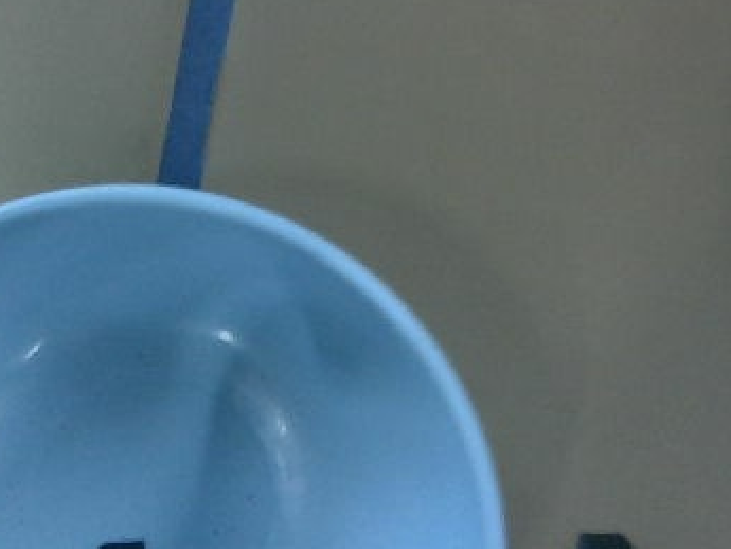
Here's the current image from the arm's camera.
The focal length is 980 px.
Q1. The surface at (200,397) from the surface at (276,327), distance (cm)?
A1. 2.5 cm

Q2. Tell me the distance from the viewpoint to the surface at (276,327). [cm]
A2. 23.7 cm

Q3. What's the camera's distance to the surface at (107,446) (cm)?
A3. 23.6 cm

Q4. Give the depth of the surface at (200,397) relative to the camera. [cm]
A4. 23.8 cm

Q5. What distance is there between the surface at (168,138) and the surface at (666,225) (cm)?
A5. 13.0 cm

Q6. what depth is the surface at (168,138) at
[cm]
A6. 24.3 cm

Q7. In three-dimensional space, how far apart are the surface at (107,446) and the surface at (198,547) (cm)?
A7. 3.3 cm

